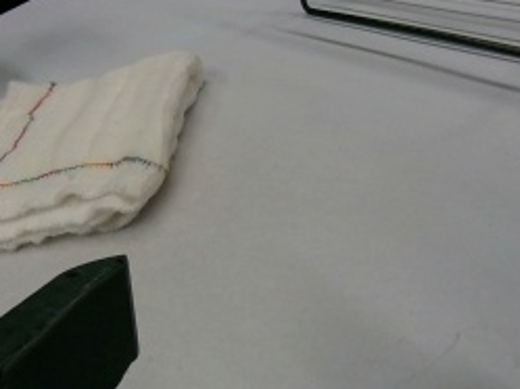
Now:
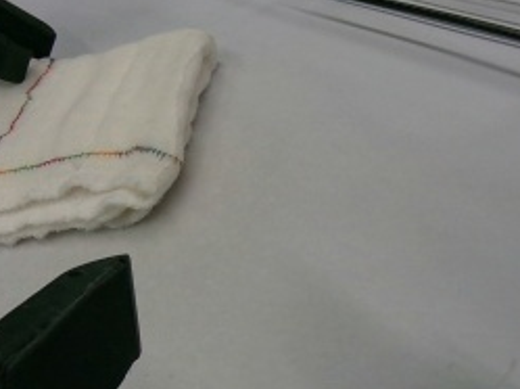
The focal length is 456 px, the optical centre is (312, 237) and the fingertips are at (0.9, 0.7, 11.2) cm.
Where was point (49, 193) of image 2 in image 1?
[46, 202]
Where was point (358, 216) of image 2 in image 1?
[329, 214]
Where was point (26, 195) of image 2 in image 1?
[25, 204]
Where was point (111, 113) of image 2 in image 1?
[104, 129]
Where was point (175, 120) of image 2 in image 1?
[160, 132]
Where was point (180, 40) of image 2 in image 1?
[169, 61]
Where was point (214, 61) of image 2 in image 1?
[200, 80]
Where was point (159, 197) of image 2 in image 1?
[145, 201]
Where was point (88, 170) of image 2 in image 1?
[81, 180]
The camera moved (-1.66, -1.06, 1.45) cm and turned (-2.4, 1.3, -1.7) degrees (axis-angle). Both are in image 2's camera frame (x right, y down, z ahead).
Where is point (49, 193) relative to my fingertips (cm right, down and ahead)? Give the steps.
Same point in image 1: (46, 202)
Lens distortion: small
Corrected for the turn = (46, 202) rotated by (2.4, -1.3, 1.7) degrees = (32, 174)
Shift in y = 174 - 193 = -19 px
Pixels from centre = 174 - 237 = -63 px
Depth = (focal length * move down - pixels from centre * move ahead) / shift = (456 * (-1.06) - (-63) * 1.45) / (-19) = (-483.36 - (-91.35)) / (-19) = -392.01 / (-19) = 20.6 cm
Right of the camera = (x - centre x) * depth / focal length = (49 - 312) * 20.6 / 456 = -11.9 cm
Down from the camera = (y - centre y) * depth / focal length = (193 - 237) * 20.6 / 456 = -2.0 cm
Offset = (right, down, depth) - fingertips = (-11.9, -2.0, 20.6) - (0.9, 0.7, 11.2) = (-12.8, -2.7, 9.4) cm
Between the fingers? no
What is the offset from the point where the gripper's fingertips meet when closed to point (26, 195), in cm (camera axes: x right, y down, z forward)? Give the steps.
Same point in image 1: (25, 204)
Lens distortion: small
Corrected for the turn = (25, 204) rotated by (2.4, -1.3, 1.7) degrees = (10, 175)
Shift in y = 175 - 195 = -20 px
Pixels from centre = 175 - 237 = -62 px
Depth = (focal length * move down - pixels from centre * move ahead) / shift = (456 * (-1.06) - (-62) * 1.45) / (-20) = (-483.36 - (-89.9)) / (-20) = -393.46 / (-20) = 19.7 cm
Right of the camera = (x - centre x) * depth / focal length = (26 - 312) * 19.7 / 456 = -12.4 cm
Down from the camera = (y - centre y) * depth / focal length = (195 - 237) * 19.7 / 456 = -1.8 cm
Offset = (right, down, depth) - fingertips = (-12.4, -1.8, 19.7) - (0.9, 0.7, 11.2) = (-13.3, -2.5, 8.5) cm
Between the fingers? no
